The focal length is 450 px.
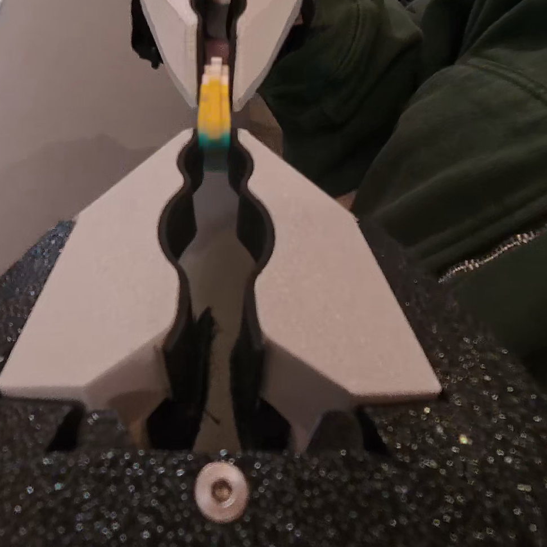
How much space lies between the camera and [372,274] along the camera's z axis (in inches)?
3.43

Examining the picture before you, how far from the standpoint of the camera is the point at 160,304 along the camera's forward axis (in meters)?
0.077

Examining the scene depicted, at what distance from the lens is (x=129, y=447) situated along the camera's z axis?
61mm

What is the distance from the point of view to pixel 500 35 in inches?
10.09

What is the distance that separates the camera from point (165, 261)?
0.275ft

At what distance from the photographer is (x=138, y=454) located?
0.195 ft

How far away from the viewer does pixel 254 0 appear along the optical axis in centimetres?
14.0

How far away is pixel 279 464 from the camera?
0.059 metres

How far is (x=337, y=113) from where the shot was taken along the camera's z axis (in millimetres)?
314
